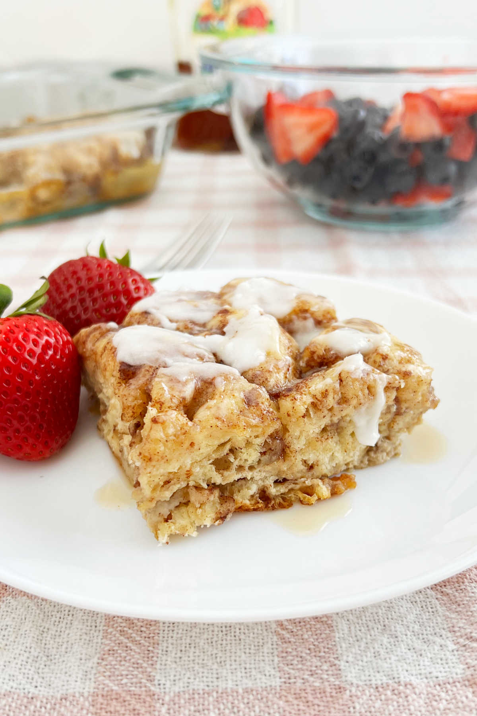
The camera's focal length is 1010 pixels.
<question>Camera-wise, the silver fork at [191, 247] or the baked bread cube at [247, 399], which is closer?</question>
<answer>the baked bread cube</answer>
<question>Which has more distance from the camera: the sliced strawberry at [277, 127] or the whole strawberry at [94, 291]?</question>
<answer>the sliced strawberry</answer>
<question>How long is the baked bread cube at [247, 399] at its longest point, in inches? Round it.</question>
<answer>4 inches</answer>
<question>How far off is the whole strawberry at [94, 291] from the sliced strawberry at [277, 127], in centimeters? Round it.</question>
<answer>19 centimeters</answer>
